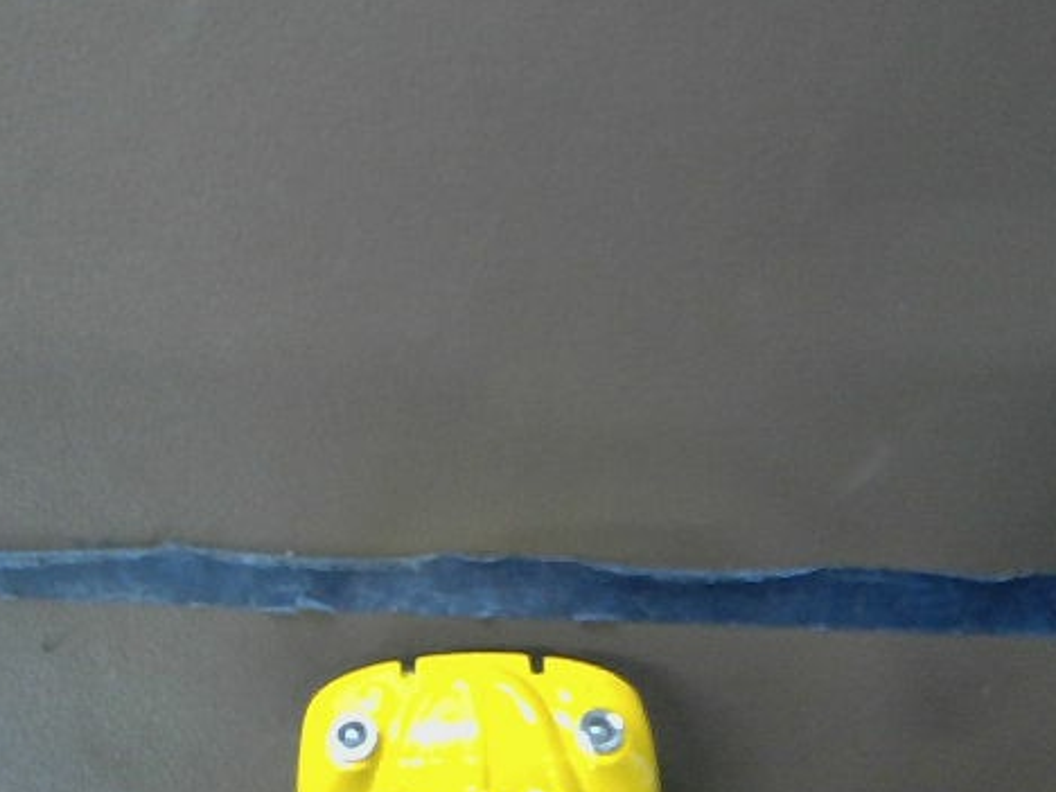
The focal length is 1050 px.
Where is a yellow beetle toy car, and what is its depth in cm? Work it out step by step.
Pixel: (445, 745)
Edge pixels: (301, 744), (653, 744)
Apparent size = 653 - 301 = 352 px
Real size ≈ 4.6 cm
Depth = focal length × real size / apparent size = 1050 × 4.6 / 352 = 13.7 cm
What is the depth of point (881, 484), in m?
0.146
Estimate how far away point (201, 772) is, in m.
0.157
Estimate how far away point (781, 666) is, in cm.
15.2
